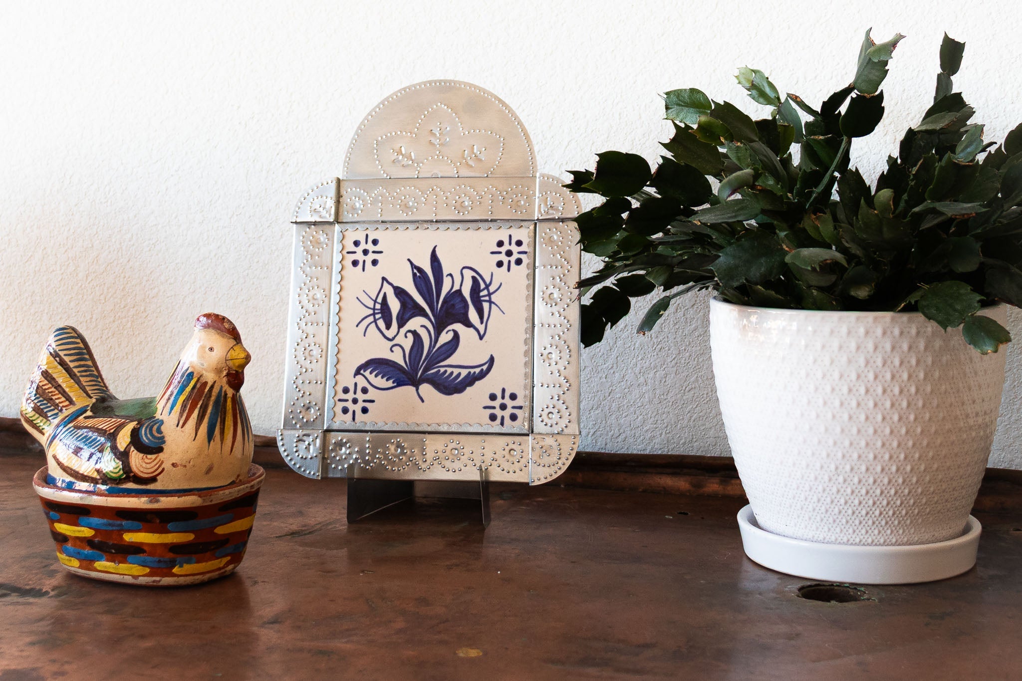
Quick one: is the terracotta pottery at (147,462) under 0.076 m wide?
A) Yes
B) No
B
I'm about to grab the textured white pot at (856,421). How wide is it?
A) 0.107 m
B) 0.043 m
C) 0.168 m
D) 0.068 m
C
Say the depth of the terracotta pottery at (147,462).
A) 0.703 m
B) 1.474 m
A
